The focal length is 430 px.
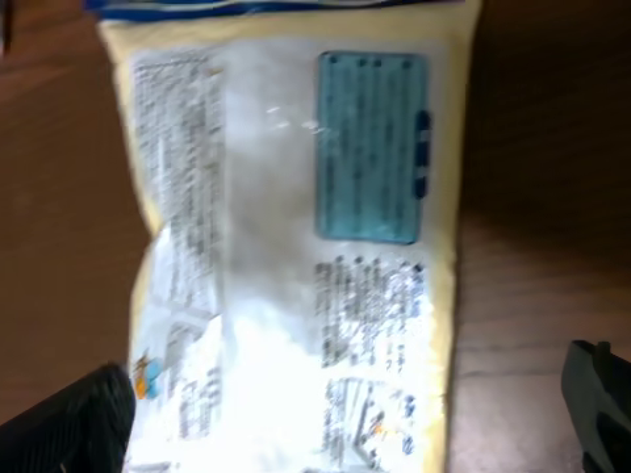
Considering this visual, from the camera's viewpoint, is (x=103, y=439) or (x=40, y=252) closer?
(x=103, y=439)

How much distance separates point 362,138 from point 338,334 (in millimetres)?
69

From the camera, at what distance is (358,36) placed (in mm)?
143

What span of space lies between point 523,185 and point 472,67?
0.043 m

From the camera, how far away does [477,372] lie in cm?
14.9

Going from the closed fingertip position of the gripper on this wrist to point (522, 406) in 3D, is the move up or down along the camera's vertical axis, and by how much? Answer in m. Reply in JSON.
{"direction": "down", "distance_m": 0.025}

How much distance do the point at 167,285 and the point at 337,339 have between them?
0.234 feet

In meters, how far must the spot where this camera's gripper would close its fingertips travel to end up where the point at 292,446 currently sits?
0.077

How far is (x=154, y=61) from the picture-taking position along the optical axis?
173 mm

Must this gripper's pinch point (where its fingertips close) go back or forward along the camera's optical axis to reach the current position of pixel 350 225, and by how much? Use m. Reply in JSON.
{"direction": "forward", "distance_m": 0.054}

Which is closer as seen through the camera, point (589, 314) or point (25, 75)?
point (589, 314)

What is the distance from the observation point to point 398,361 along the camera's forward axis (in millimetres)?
148

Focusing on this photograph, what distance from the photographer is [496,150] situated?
0.459 ft

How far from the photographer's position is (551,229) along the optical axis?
135 mm

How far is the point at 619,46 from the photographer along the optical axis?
0.123 metres

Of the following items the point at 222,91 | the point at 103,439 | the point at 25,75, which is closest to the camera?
the point at 103,439

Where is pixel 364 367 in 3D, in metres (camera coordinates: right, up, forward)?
(0.018, -0.046, 0.150)

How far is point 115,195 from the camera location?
0.207 meters

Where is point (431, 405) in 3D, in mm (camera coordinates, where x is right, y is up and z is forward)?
(41, -59, 147)

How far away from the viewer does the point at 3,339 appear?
25.1 cm

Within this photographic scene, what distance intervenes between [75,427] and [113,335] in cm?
15.1

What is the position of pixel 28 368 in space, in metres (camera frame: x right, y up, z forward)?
(-0.161, -0.074, 0.245)

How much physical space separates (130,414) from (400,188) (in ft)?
0.331

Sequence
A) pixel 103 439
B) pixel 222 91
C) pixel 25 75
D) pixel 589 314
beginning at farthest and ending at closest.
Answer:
1. pixel 25 75
2. pixel 222 91
3. pixel 589 314
4. pixel 103 439

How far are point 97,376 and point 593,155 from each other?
14.7cm

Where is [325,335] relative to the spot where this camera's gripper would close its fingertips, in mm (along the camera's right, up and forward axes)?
(-1, -1, 58)

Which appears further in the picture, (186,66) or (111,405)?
(186,66)
